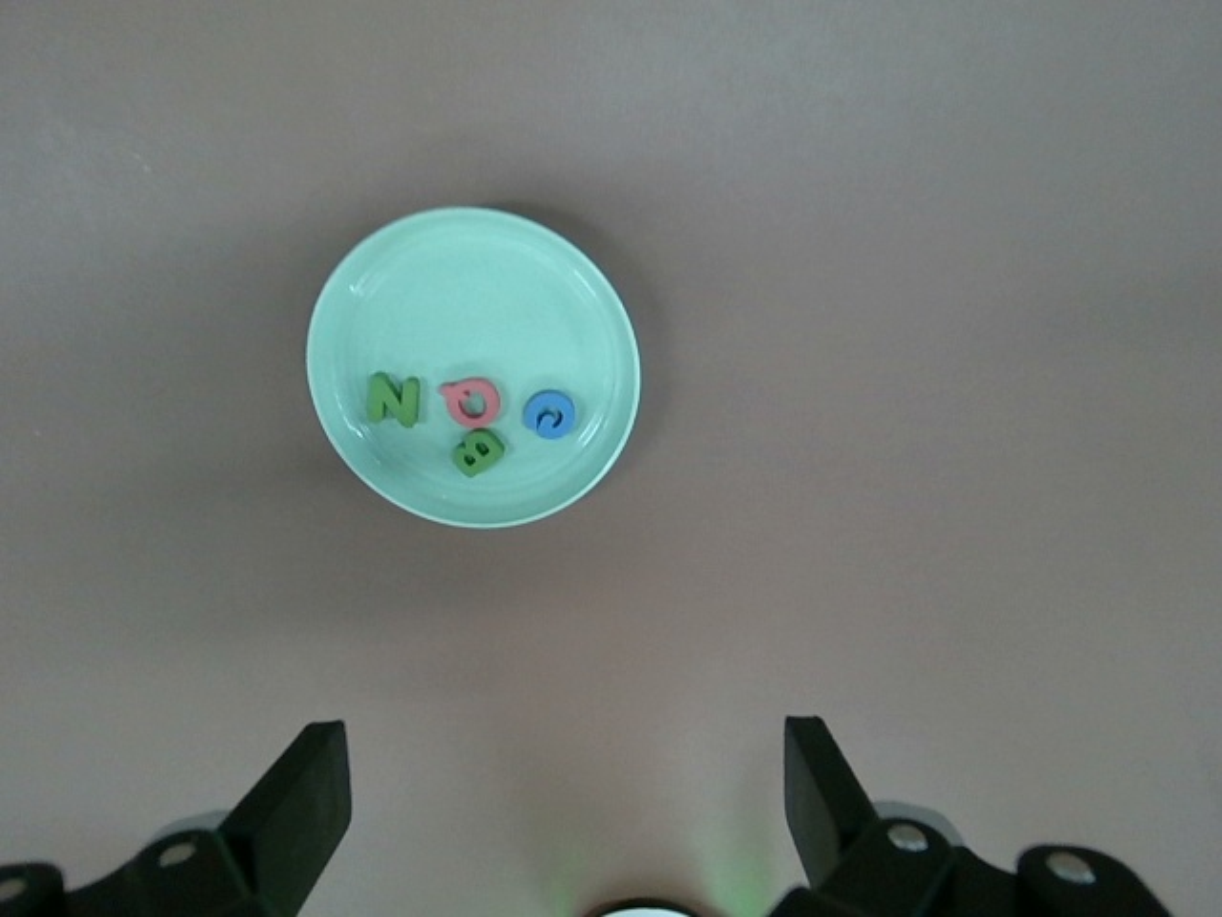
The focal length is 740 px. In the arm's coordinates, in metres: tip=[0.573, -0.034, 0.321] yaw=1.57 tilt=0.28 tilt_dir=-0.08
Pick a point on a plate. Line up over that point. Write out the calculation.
Plate: at (455, 295)
Where the gripper would land: (602, 359)
Offset right in the image ≈ -0.088 m
Offset up in the image ≈ 0.040 m
Image right, in the arm's axes = (cos(yaw), sin(yaw)) = (cos(1.57), sin(1.57)) = (0.001, 1.000)
Image up, in the arm's axes = (-sin(yaw), cos(yaw)) = (-1.000, 0.001)
Move = offset right * image right + offset up * image up = -0.088 * (0.001, 1.000) + 0.040 * (-1.000, 0.001) = (-0.040, -0.088) m
Goal = tip + move = (0.573, -0.034) + (-0.040, -0.088) = (0.533, -0.122) m
Length of the move = sqrt((-0.040)^2 + (-0.088)^2) = 0.097 m
Lined up before moving (within 0.02 m)? 0.097 >= 0.02, so no
